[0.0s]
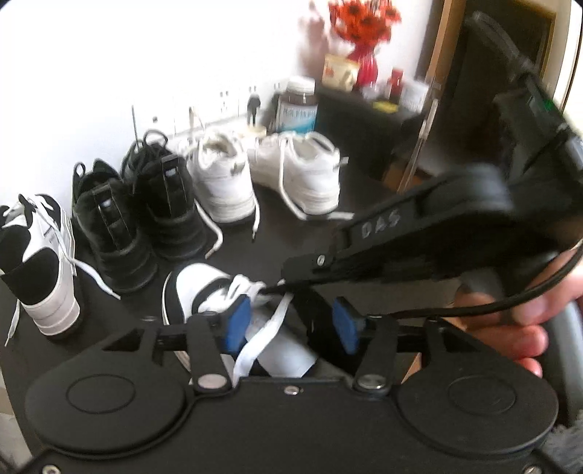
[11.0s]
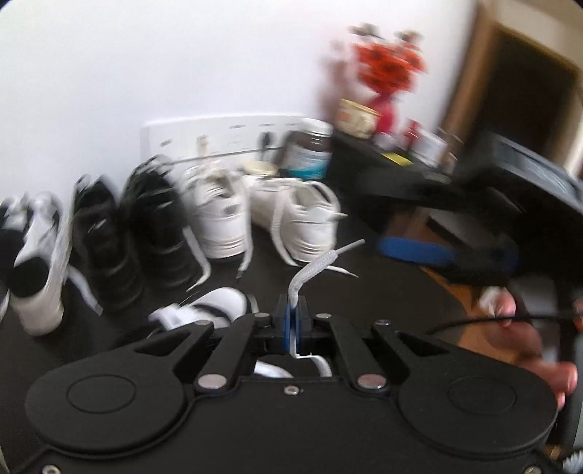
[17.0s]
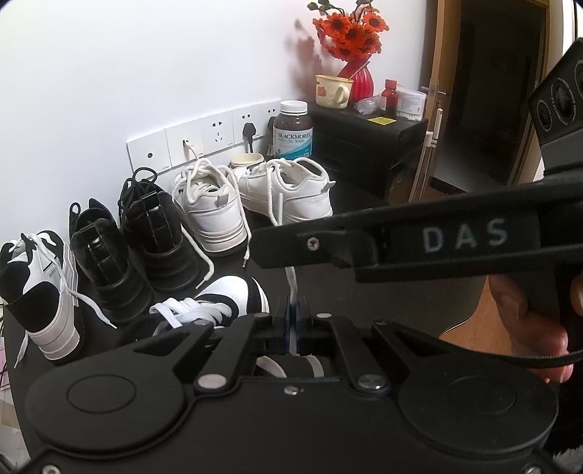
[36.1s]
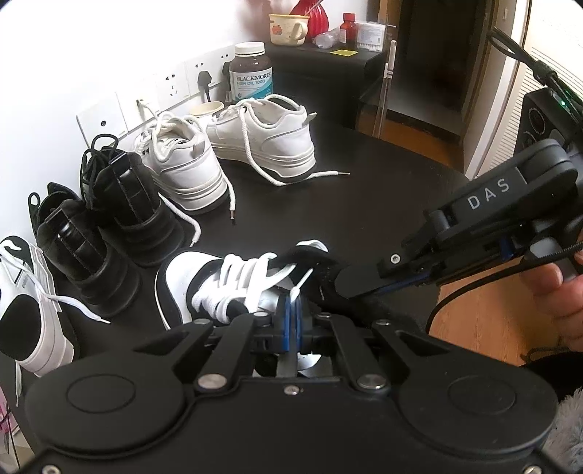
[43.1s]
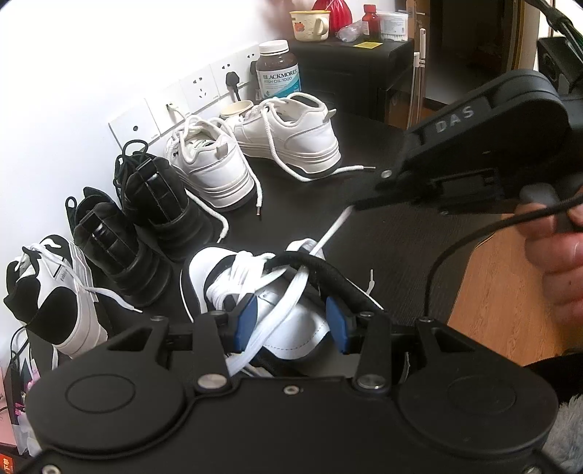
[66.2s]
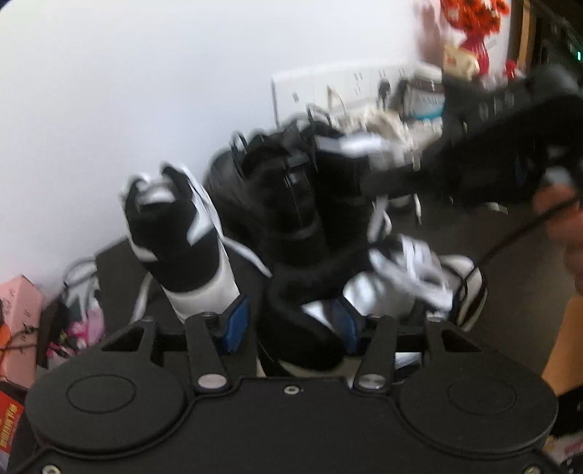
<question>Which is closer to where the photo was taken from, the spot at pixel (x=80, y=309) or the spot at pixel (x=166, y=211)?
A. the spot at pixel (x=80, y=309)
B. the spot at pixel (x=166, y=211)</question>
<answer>B</answer>
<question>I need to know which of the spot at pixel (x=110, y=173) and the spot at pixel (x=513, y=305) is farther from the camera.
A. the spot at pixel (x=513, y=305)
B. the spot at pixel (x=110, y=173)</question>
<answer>B</answer>
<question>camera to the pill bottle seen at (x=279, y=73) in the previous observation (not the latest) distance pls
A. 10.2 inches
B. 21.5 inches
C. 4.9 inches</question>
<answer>B</answer>
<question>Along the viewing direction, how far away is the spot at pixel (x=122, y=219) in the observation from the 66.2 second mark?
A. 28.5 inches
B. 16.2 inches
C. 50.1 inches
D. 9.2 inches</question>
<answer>B</answer>
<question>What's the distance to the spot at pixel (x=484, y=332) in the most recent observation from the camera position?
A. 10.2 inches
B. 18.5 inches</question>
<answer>A</answer>
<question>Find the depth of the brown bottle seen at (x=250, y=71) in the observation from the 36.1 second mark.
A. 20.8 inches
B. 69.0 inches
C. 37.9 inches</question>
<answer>A</answer>
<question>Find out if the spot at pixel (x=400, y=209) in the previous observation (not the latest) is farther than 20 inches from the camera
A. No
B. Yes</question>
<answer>A</answer>
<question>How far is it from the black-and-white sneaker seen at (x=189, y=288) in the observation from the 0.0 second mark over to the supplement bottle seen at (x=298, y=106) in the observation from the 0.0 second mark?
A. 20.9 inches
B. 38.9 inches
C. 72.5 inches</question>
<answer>A</answer>
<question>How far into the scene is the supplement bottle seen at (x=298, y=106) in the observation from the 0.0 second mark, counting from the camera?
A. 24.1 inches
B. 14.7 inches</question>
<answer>A</answer>
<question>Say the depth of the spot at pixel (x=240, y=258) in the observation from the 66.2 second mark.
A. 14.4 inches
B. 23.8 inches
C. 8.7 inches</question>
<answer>A</answer>
